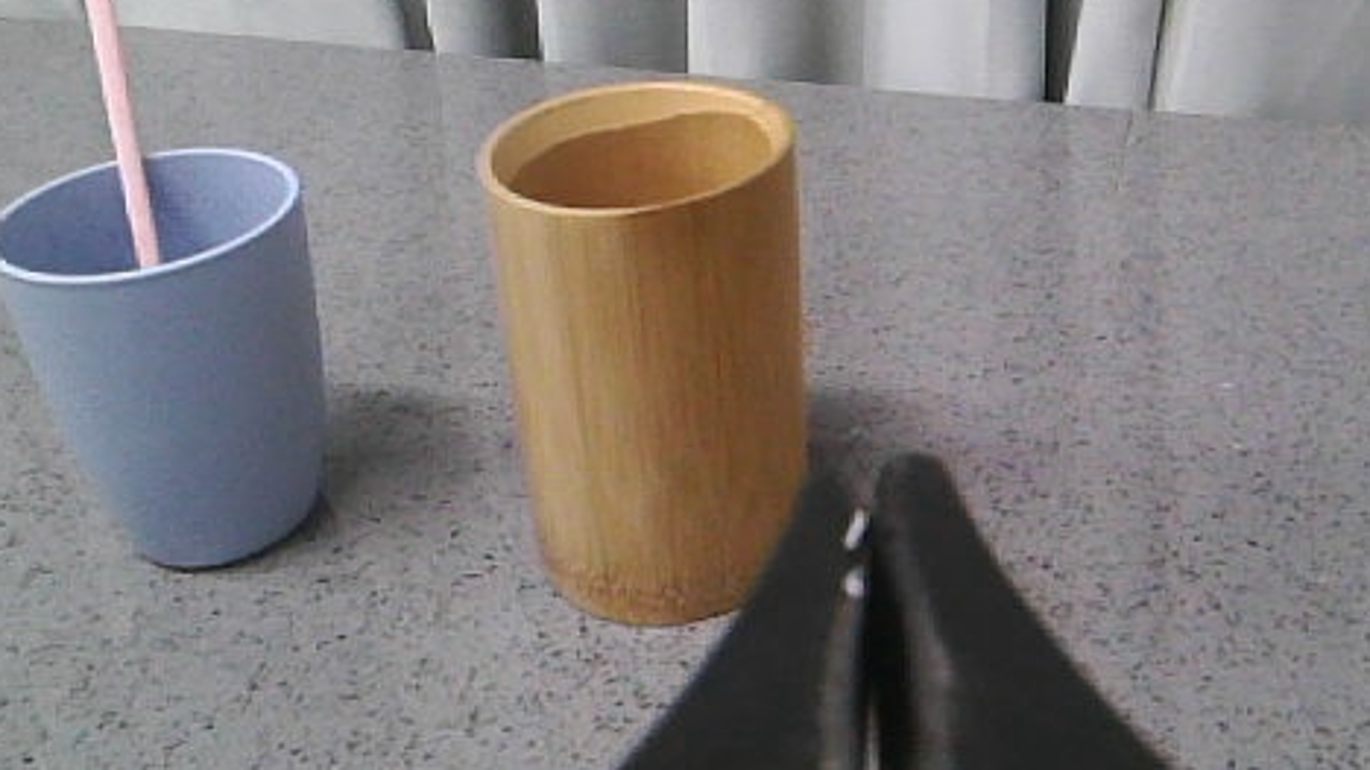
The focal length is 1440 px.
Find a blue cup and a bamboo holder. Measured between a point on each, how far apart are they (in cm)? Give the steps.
Blue cup: pixel (180, 376), depth ≈ 37.7 cm
Bamboo holder: pixel (686, 376), depth ≈ 35.7 cm
Gap in the image plane ≈ 13.4 cm
Depth gap = 37.7 - 35.7 = 2.0 cm
Straight-line distance = √(gap in the image plane² + depth gap²) = √(13.4² + 2.0²) = 13.5 cm
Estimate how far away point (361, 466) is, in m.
0.459
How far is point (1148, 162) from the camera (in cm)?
64.7
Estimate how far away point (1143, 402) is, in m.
0.484
